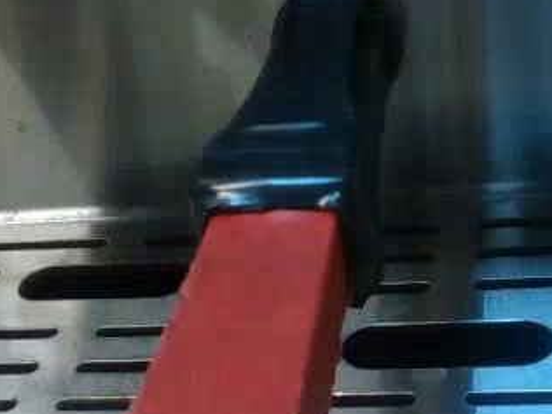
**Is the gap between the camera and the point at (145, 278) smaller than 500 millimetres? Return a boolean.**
true

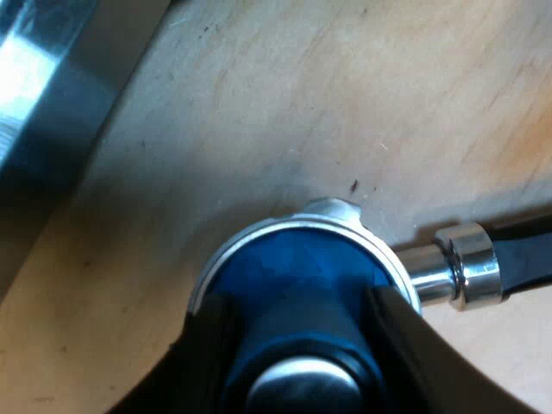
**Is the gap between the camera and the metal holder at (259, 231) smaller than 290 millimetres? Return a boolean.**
true

